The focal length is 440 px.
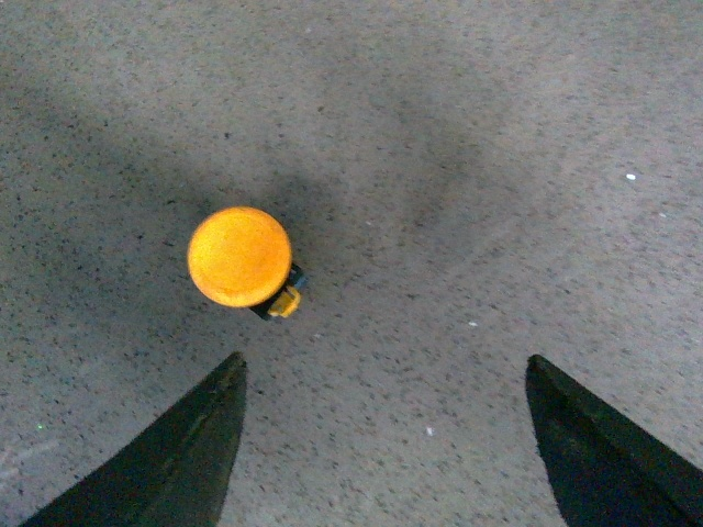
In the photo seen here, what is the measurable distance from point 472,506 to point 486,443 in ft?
0.099

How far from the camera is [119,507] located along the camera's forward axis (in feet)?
0.188

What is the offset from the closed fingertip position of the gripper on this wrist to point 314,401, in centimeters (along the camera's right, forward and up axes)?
(-2.7, 12.0, -4.4)

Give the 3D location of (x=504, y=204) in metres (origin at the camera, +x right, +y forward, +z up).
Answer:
(0.086, 0.245, 0.036)

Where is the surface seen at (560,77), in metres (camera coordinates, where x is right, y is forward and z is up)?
(0.128, 0.265, 0.117)

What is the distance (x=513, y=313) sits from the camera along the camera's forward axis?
231 mm

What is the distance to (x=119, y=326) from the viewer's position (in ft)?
0.744

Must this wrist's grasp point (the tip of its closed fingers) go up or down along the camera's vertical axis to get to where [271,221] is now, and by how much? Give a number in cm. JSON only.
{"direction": "up", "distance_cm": 4.0}

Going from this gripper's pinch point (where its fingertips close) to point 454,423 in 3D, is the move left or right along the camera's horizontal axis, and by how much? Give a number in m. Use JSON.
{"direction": "right", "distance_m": 0.043}

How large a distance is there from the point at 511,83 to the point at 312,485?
252 millimetres

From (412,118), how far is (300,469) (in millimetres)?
201

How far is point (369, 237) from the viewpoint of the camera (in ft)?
0.788

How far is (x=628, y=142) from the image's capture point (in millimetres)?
255

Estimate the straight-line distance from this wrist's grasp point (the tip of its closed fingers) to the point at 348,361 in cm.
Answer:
12.8

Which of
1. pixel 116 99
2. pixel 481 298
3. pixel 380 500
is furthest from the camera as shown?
pixel 116 99

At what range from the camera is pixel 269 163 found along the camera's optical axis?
0.816 feet

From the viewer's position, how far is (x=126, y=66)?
0.261 meters

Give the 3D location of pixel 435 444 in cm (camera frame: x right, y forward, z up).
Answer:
(4.1, 21.6, -8.7)

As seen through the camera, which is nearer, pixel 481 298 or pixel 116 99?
pixel 481 298

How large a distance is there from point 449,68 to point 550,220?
0.110 metres

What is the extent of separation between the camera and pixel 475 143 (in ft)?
0.833

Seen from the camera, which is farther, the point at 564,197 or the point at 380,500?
the point at 564,197

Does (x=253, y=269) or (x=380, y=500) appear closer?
(x=253, y=269)

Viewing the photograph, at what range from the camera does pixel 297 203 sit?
0.800ft

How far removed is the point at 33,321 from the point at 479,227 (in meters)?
0.243

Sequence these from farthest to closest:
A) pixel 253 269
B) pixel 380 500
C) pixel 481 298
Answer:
1. pixel 481 298
2. pixel 380 500
3. pixel 253 269

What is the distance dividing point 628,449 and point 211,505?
0.225ft
